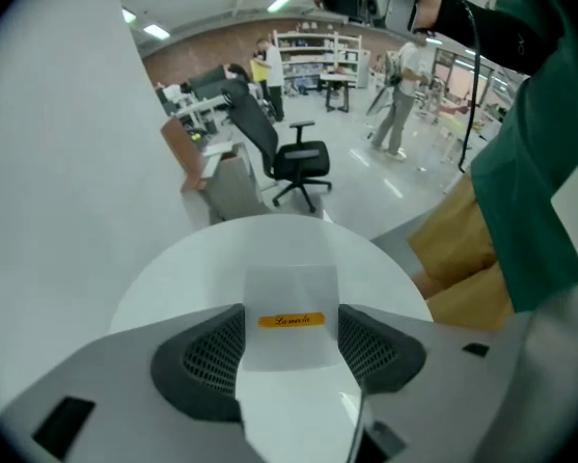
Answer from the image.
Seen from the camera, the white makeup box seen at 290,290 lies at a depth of 95 mm.
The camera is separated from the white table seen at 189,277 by 167 mm.
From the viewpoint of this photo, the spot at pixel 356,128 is 2419 mm away.
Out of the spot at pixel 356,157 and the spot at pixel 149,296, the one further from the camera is the spot at pixel 356,157.
